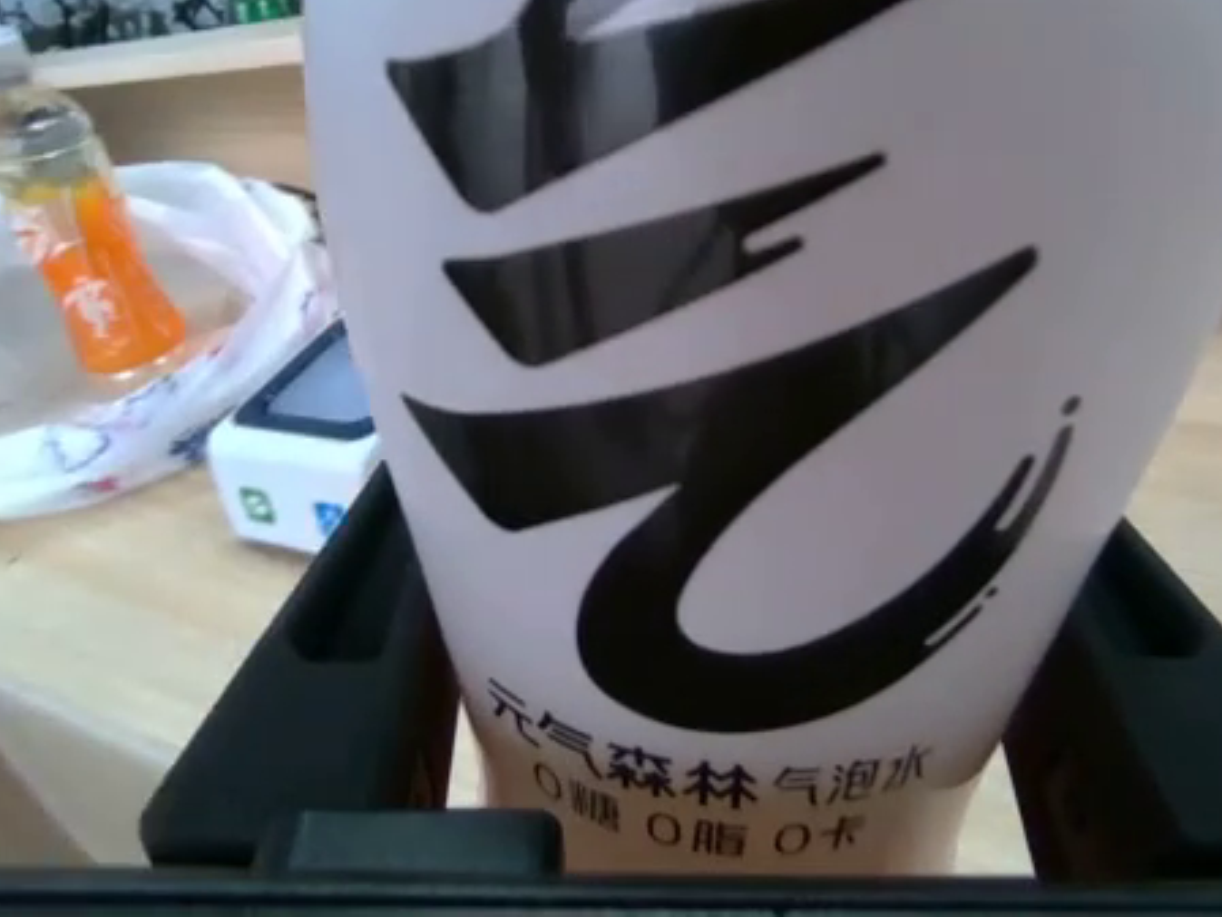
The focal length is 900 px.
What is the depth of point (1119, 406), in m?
0.062
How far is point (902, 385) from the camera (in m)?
0.057
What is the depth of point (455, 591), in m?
0.076
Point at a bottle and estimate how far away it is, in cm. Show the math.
Location: (28, 137)
Opposite edges: (10, 215), (107, 161)
Size in pixels = √((107 - 10)² + (215 - 161)²) = 111 px
Real size ≈ 6.4 cm
Depth = focal length · real size / size in pixels = 900 · 6.4 / 111 = 51.9 cm
